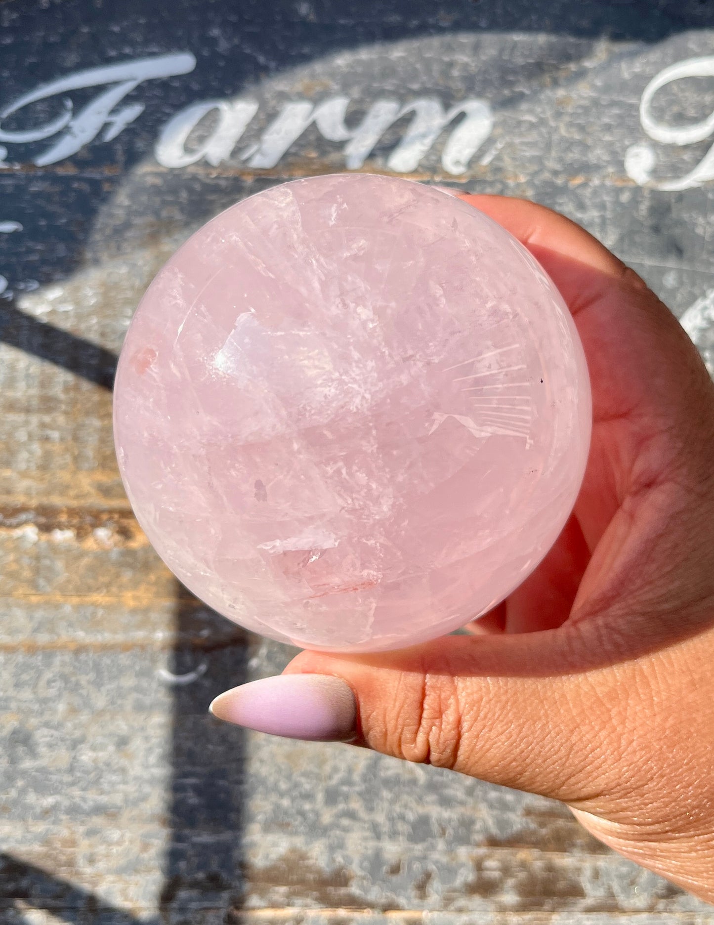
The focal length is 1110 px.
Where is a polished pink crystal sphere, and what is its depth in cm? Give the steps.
Pixel: (352, 414)
Endpoints: (333, 648), (370, 178)
Size in the image = √((370 − 333)² + (648 − 178)²) = 471 px
True size ≈ 9.0 cm
Depth = focal length × true size / size in the image = 1110 × 9.0 / 471 = 21.2 cm
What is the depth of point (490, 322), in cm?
21.2
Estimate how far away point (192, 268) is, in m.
0.222
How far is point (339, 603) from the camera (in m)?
0.215
